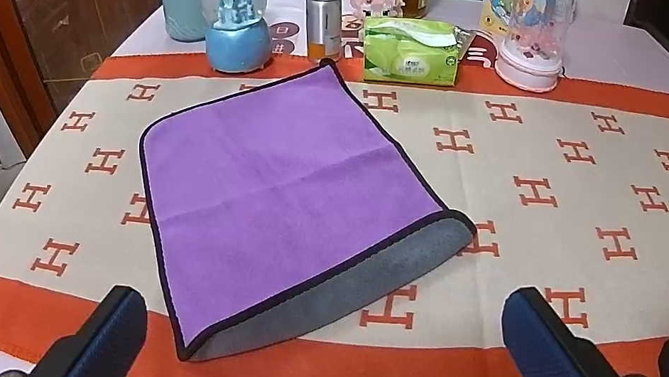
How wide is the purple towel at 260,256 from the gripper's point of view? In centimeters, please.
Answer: 29.0
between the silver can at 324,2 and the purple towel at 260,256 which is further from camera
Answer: silver can
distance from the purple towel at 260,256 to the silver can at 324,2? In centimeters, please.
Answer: 37.9
